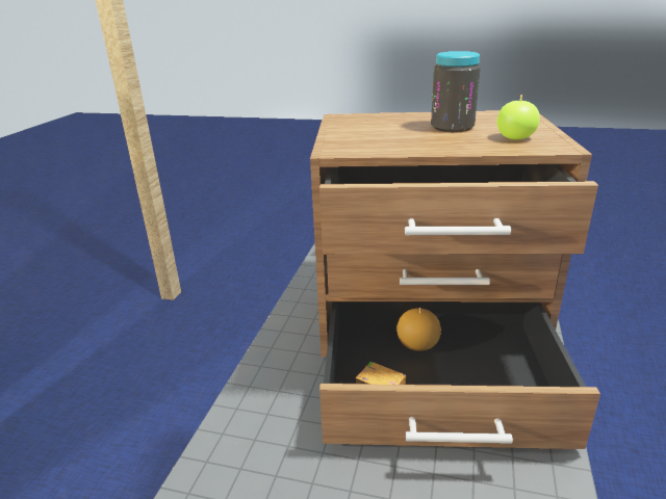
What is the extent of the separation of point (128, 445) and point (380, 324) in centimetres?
117.0

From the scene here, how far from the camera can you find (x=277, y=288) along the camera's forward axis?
2.527 metres

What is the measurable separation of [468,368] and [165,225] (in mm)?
1812

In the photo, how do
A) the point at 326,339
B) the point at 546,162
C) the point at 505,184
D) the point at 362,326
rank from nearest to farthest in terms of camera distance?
the point at 505,184 < the point at 546,162 < the point at 326,339 < the point at 362,326

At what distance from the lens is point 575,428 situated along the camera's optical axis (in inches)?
26.67

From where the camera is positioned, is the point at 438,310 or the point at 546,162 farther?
the point at 438,310

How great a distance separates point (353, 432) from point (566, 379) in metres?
0.313

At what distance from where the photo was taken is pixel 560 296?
32.35 inches

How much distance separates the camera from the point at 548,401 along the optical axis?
65.9 centimetres

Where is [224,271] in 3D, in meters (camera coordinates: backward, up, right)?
(-2.690, -0.117, -0.568)

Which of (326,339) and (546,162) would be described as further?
(326,339)

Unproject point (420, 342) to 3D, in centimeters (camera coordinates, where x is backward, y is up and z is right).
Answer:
(-85.1, -15.4, 14.5)

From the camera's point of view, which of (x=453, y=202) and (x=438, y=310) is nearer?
(x=453, y=202)

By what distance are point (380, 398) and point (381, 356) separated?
0.207 metres

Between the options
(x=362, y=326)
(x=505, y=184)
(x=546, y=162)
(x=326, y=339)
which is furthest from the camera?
(x=362, y=326)

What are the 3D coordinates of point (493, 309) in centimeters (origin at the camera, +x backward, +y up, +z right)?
(-92.4, -10.7, 28.9)

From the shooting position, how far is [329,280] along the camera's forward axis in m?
0.818

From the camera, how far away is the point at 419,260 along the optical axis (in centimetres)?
79.3

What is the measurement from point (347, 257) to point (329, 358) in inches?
6.13

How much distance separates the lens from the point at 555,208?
67.1 centimetres

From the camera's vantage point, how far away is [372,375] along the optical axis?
0.802 meters

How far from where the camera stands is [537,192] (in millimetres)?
662

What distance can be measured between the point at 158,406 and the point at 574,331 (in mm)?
1677
